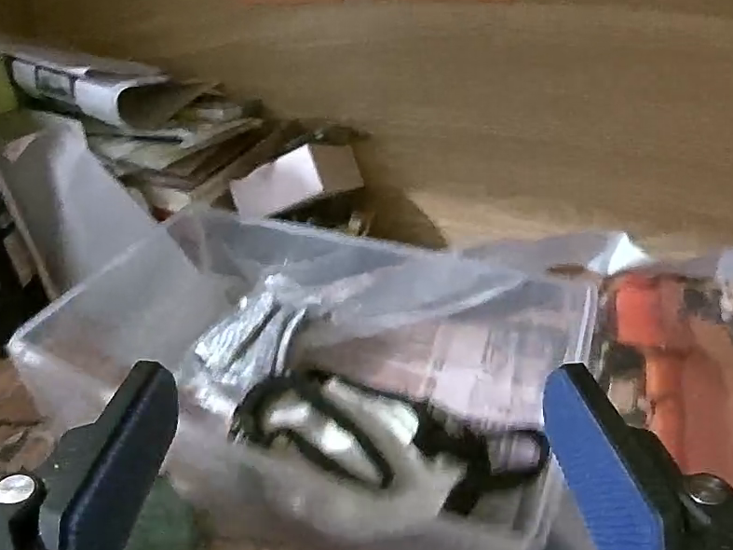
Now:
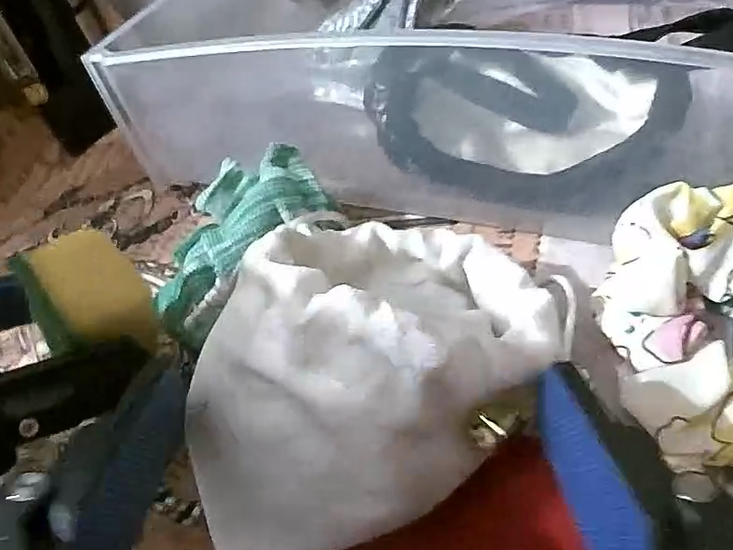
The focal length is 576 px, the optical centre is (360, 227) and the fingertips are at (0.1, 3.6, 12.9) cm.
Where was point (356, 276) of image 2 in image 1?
out of view
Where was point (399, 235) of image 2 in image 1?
out of view
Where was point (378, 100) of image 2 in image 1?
[239, 441]
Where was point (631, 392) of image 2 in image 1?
out of view
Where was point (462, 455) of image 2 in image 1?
out of view
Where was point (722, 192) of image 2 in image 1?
out of view
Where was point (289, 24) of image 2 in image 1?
[187, 302]
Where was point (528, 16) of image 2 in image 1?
[396, 330]
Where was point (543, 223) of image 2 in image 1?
out of view
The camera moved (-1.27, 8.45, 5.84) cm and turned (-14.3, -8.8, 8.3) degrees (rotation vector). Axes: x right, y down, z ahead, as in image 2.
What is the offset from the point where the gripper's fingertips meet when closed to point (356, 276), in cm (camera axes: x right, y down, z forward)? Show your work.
Same point in image 1: out of view, so can't triangulate
Depth ≈ 14.3 cm
Right of the camera = (x - centre x) * depth / focal length = (356 - 360) * 14.3 / 576 = -0.1 cm
Down from the camera = (y - centre y) * depth / focal length = (276 - 227) * 14.3 / 576 = 1.2 cm
From the fingertips = (right, down, depth) - fingertips = (-0.1, 1.2, 14.3) - (0.1, 3.6, 12.9) = (-0.2, -2.4, 1.4) cm
Between the fingers? no
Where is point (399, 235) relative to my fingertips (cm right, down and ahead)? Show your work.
Same point in image 1: out of view, so can't triangulate
Depth ≈ 15.3 cm
Right of the camera = (x - centre x) * depth / focal length = (399 - 360) * 15.3 / 576 = 1.0 cm
Down from the camera = (y - centre y) * depth / focal length = (235 - 227) * 15.3 / 576 = 0.2 cm
From the fingertips = (right, down, depth) - fingertips = (1.0, 0.2, 15.3) - (0.1, 3.6, 12.9) = (0.9, -3.4, 2.4) cm
Between the fingers? no
